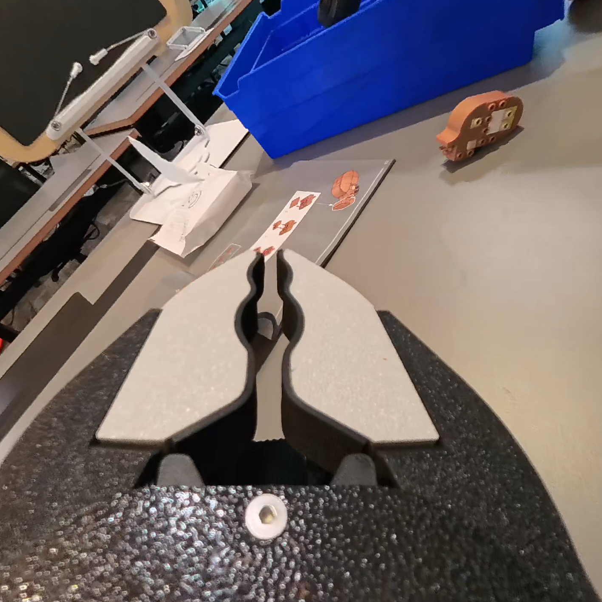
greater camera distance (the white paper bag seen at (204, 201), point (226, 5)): Point (226, 5).
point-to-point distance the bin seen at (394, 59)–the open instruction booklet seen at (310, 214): 15.6 cm.
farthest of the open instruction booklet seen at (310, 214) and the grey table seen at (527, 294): The open instruction booklet.
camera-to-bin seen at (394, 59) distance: 30.5 cm.
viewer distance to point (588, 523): 14.7 cm.
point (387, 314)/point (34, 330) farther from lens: Point (34, 330).
